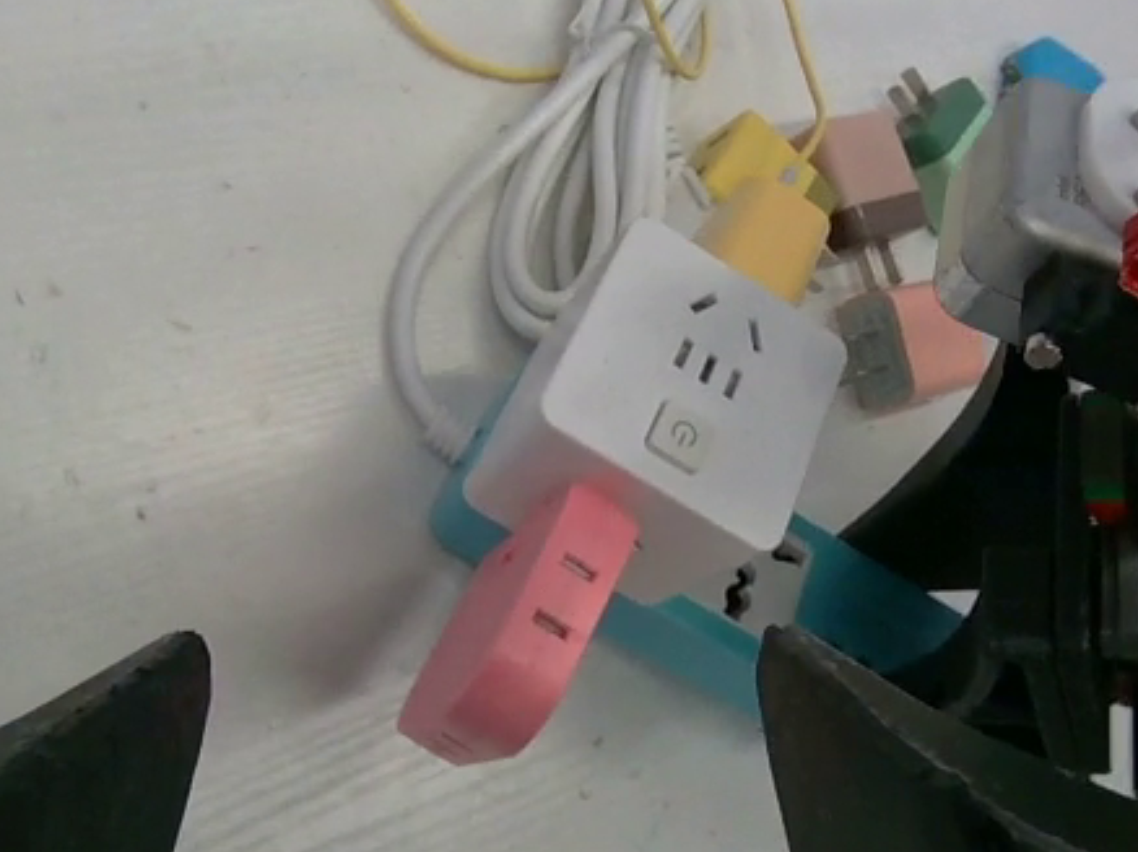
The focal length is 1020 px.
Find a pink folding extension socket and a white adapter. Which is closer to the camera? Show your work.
Pink folding extension socket: pixel (492, 681), depth ≈ 18.4 cm
White adapter: pixel (676, 390), depth ≈ 20.8 cm
Compare the depths: 18.4 < 20.8
Closer to the camera: pink folding extension socket
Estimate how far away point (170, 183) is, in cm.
26.1
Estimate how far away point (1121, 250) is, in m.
0.147
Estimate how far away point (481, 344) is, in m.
0.299
